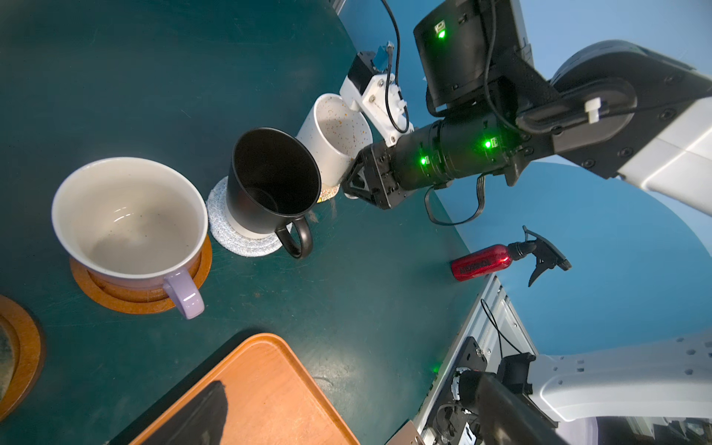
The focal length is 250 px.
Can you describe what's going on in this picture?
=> A robot arm with green lights reaches over a dark green table where mugs sit on round coasters near an orange-brown tray, with a red spray bottle off to the right.
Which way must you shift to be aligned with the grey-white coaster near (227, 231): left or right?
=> Left.
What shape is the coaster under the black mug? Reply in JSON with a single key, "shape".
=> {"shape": "round"}
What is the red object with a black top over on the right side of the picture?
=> It is a red spray bottle with a black trigger nozzle.
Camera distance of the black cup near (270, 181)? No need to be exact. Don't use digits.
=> Thirty-one centimetres.
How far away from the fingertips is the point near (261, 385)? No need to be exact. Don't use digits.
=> Twenty-three centimetres.
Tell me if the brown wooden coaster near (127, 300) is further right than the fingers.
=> Nope.
